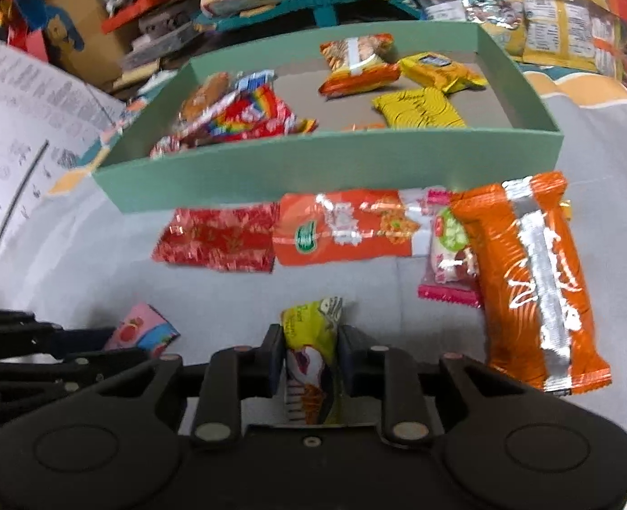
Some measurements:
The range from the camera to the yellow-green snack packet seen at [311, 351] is 4.9 inches.
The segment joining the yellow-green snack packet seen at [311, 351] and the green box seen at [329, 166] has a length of 5.1 inches.
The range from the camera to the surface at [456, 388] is 2.7 inches.
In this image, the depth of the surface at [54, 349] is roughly 6.5 inches.
